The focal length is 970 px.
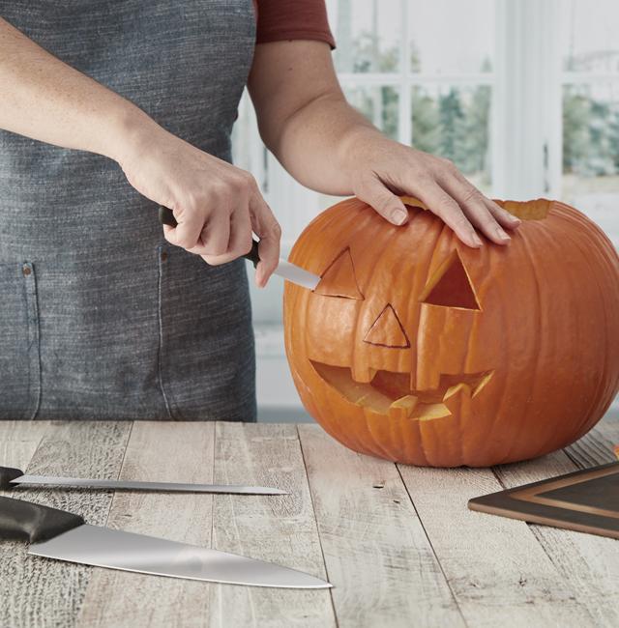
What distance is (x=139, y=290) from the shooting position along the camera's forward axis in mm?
1335

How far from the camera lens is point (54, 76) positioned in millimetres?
955

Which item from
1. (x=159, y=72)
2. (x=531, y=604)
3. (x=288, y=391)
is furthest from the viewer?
(x=288, y=391)

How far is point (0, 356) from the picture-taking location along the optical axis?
136 cm

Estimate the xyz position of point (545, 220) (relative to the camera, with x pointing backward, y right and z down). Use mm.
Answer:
(-1054, 255, -101)

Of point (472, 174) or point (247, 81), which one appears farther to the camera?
point (472, 174)

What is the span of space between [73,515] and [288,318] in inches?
14.3

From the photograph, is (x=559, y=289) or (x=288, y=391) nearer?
(x=559, y=289)

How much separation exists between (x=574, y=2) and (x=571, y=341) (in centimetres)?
198

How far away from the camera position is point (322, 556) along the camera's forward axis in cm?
80

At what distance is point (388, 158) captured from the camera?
1.12 meters

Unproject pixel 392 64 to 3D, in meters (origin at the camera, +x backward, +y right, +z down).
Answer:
(-2.76, 0.24, -0.71)

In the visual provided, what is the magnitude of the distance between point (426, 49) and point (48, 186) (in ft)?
5.58

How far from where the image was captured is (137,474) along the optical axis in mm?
1020

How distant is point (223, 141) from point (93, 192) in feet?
0.67

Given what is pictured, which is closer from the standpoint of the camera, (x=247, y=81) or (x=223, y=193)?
(x=223, y=193)

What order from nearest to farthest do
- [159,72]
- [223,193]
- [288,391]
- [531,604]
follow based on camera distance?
[531,604] → [223,193] → [159,72] → [288,391]

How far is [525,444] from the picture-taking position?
1024 millimetres

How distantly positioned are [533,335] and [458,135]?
1.93 meters

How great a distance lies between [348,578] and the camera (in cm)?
76

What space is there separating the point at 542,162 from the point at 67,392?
1.83m

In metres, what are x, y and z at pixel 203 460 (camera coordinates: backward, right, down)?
(-1.07, -0.12, 0.16)

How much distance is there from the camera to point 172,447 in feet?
3.63
